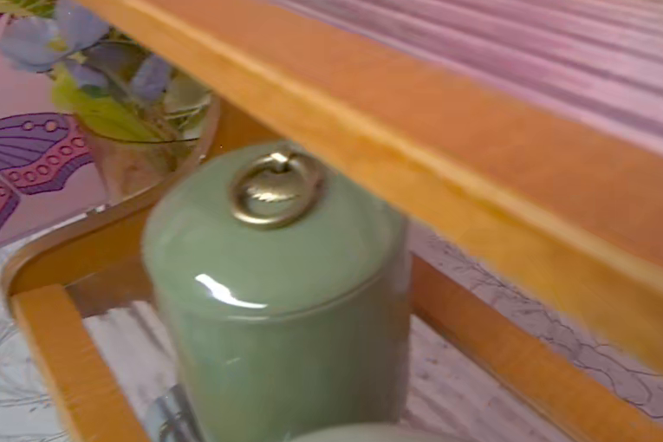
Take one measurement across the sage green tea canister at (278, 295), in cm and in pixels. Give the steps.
Actual size ≈ 6.7 cm
Opposite edges: (167, 326), (408, 260)
Size in the image = sqrt((408 - 167)^2 + (326 - 260)^2) = 250 px
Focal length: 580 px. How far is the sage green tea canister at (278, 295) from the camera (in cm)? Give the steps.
Depth = focal length * actual size / size in the image = 580 * 6.7 / 250 = 15.5 cm
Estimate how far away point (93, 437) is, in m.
0.198
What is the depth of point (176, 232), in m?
0.159
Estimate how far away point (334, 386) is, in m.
0.155
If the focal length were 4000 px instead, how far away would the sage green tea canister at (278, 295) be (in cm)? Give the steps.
Depth = focal length * actual size / size in the image = 4000 * 6.7 / 250 = 107.2 cm
